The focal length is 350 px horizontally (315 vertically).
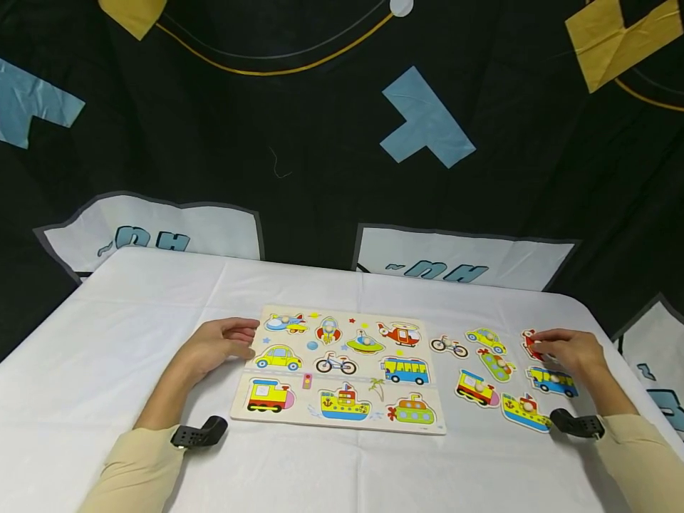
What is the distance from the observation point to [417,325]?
641mm

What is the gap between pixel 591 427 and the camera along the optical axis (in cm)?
44.5

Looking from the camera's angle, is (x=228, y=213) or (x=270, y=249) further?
(x=270, y=249)

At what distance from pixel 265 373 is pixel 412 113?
477mm

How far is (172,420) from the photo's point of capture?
40.4cm

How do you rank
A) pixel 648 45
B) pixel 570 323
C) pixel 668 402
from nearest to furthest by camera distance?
pixel 648 45 < pixel 668 402 < pixel 570 323

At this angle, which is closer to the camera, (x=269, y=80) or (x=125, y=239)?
(x=269, y=80)

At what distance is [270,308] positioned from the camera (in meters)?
0.633

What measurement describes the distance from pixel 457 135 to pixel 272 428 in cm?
53.0

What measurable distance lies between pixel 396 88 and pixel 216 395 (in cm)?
53.7

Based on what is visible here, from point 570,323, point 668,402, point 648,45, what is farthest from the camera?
point 570,323

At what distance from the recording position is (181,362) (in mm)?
443

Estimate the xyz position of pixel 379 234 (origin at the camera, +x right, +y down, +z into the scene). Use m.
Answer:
(0.072, -0.048, 0.671)

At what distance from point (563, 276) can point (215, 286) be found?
0.707 m

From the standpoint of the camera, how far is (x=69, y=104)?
0.508 metres

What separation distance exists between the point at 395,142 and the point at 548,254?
0.409 metres

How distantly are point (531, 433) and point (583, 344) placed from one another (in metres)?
0.171

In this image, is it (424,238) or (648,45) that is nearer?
(648,45)

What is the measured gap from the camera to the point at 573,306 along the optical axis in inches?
28.87

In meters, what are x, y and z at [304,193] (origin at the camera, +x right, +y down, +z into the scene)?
(-0.064, -0.122, 0.596)

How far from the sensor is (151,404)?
403mm

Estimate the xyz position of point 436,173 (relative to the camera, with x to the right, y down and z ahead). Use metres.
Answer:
(0.155, -0.152, 0.566)

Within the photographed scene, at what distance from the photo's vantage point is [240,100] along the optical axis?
0.476 meters
